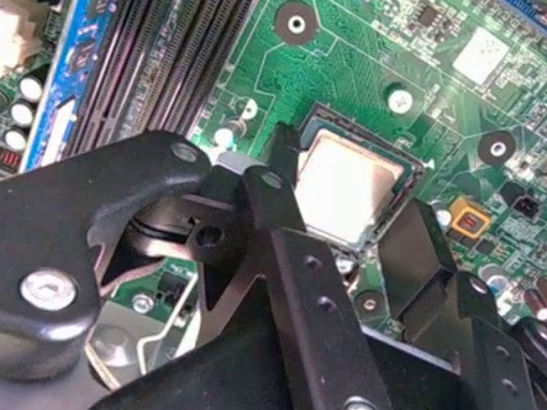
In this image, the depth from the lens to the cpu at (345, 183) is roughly 16 cm.
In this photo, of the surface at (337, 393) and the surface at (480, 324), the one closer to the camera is the surface at (337, 393).
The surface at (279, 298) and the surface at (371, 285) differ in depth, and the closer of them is the surface at (279, 298).
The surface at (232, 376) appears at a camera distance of 7 cm.
